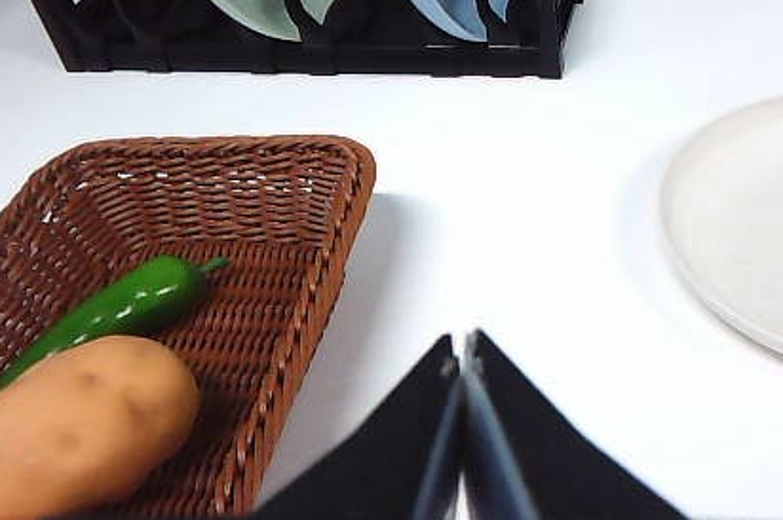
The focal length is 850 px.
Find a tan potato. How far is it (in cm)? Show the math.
Position in the image: (71, 439)
Edge pixels: (52, 357), (105, 502)
Span in pixels = √((105 - 52)² + (502 - 357)²) = 154 px
Real span ≈ 6.1 cm
Depth = focal length · real span / span in pixels = 850 · 6.1 / 154 = 33.7 cm
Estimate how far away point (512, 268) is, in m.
0.461
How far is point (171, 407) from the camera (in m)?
0.347
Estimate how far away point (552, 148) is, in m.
0.538
